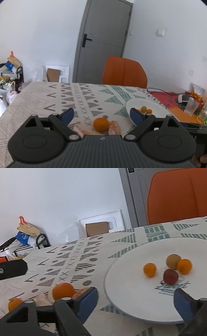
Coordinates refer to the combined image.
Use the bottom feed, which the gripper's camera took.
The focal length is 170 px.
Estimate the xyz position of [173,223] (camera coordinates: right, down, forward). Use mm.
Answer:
(207, -88, 481)

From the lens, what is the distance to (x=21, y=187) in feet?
5.744

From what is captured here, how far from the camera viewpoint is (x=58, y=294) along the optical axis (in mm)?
284

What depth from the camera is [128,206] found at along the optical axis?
1.655m

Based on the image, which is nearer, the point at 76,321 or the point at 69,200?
the point at 76,321

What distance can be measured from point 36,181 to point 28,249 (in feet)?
2.503

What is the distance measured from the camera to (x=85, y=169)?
1.567 metres

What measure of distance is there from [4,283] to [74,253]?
0.781 feet

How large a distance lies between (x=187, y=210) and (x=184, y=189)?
0.099 m

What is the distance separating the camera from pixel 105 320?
23.3 centimetres

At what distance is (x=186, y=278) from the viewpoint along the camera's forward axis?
0.249m

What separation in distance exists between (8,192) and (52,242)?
84.3cm

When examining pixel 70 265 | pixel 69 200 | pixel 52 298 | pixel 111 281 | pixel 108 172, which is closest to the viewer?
pixel 111 281

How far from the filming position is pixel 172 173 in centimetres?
68.4

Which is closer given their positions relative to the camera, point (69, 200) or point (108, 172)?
point (108, 172)

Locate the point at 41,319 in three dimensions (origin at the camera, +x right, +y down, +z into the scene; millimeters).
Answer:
(-35, 36, 86)

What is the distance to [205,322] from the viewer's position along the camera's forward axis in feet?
0.201
